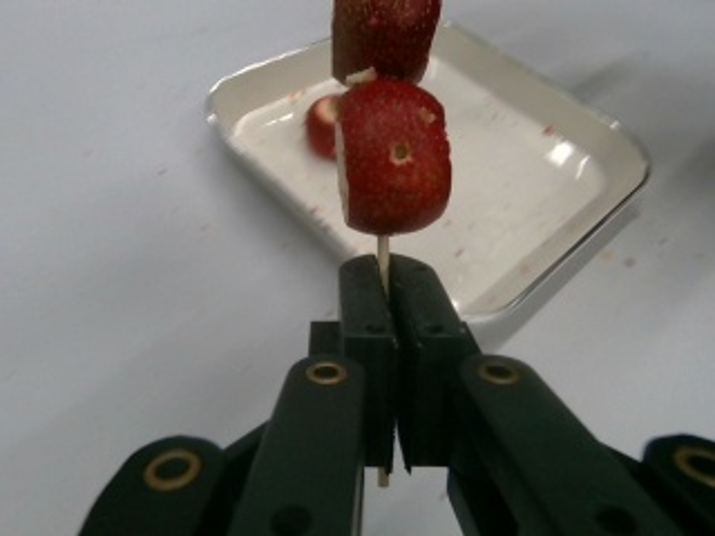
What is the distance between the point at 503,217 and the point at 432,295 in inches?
4.95

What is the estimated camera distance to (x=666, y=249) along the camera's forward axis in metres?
0.211

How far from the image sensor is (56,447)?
0.128m

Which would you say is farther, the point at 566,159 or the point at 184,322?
the point at 566,159

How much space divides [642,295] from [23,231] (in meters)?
0.232

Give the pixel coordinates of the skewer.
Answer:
[383, 249]

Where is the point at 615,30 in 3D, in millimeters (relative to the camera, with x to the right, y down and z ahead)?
(170, -157, 328)

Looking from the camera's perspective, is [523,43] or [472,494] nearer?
[472,494]

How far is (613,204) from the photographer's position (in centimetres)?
21.3

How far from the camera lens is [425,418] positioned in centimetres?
7.6

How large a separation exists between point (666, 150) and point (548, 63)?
8.4 centimetres

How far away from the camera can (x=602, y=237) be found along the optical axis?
0.683 feet

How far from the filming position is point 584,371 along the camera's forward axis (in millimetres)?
168

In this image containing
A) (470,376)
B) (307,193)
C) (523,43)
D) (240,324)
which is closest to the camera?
(470,376)

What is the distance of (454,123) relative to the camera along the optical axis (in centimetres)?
23.6

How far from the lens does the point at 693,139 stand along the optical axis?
0.865 feet

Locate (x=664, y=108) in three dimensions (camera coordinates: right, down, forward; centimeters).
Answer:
(17.0, -8.9, 27.8)

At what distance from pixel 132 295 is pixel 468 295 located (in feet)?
0.381
